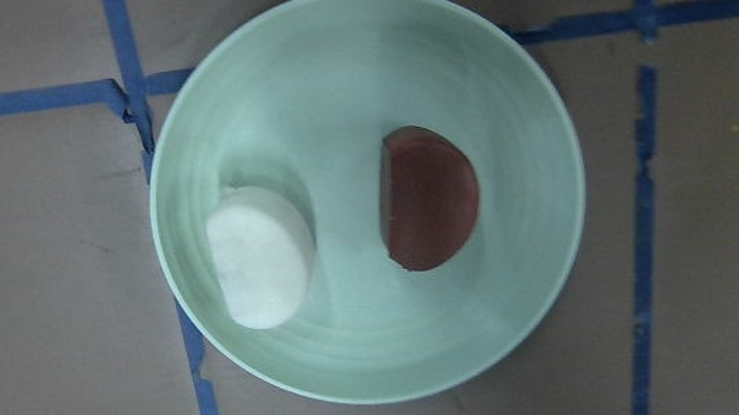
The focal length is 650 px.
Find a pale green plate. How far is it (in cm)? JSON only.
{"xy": [290, 106], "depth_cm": 30.2}
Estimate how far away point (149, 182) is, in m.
0.318
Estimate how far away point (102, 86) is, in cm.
30.2
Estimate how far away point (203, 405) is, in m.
0.360
